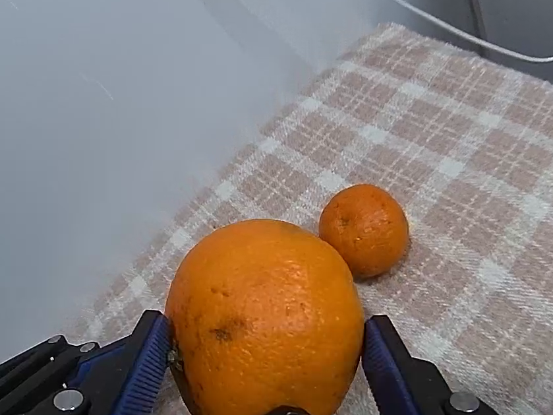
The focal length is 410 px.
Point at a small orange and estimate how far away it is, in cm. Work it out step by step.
Pixel: (362, 222)
Endpoints: (336, 194), (396, 262)
Size in pixels = sqrt((396 - 336)**2 + (262 - 194)**2) = 91 px
Physical size ~ 3.8 cm
Depth = focal length * physical size / size in pixels = 410 * 3.8 / 91 = 17.1 cm
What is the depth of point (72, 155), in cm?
20.2
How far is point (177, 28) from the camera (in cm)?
20.3
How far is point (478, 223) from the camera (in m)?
0.162
